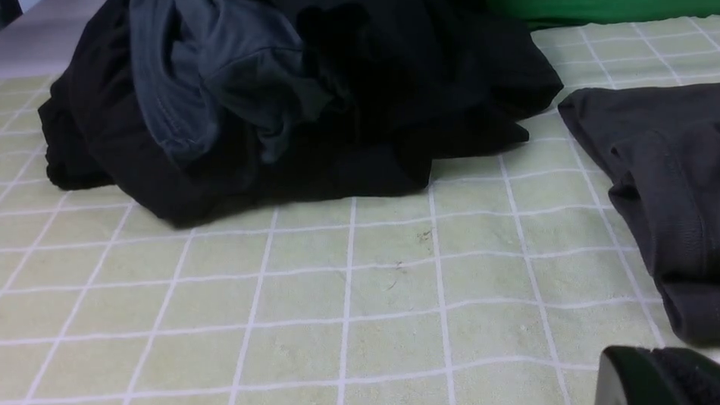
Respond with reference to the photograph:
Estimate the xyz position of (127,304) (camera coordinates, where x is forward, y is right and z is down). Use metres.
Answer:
(0.361, -0.120, 0.053)

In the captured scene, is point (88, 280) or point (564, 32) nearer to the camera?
point (88, 280)

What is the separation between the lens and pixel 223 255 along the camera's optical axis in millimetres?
387

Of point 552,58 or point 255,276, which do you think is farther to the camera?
point 552,58

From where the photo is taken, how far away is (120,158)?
41.5cm

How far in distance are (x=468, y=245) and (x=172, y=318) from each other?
158 mm

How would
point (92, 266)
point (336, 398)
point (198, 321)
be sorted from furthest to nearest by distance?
point (92, 266)
point (198, 321)
point (336, 398)

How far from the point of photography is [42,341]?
345mm

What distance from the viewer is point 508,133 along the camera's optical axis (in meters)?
0.444

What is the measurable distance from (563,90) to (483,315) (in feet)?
0.830

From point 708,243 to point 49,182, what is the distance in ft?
1.340

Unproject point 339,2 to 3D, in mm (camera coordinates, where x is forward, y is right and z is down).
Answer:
(342, -10, -99)

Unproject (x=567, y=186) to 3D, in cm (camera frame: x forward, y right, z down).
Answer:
(40.7, 12.5, -1.0)

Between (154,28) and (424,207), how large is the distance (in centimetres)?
19.4

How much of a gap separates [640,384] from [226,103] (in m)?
0.310

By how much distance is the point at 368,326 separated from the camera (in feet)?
1.070

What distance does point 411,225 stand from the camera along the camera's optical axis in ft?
1.280

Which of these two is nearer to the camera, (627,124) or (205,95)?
(205,95)

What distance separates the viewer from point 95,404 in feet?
1.004

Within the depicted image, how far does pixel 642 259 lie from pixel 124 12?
13.98 inches

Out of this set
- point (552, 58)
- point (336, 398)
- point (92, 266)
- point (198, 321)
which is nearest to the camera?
point (336, 398)

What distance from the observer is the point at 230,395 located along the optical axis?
30.1 centimetres

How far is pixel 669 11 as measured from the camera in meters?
0.600
